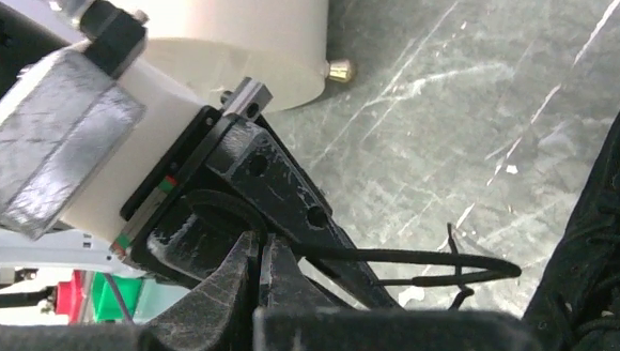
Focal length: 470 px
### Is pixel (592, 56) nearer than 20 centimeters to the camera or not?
No.

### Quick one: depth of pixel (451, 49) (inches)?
15.4 inches.

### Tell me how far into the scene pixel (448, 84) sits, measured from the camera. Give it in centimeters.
38.9 centimeters.

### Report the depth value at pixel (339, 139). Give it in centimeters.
49.8 centimeters.

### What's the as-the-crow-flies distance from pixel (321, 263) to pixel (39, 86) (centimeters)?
11.1 centimeters.

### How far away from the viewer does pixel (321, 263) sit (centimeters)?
17.3 centimeters.

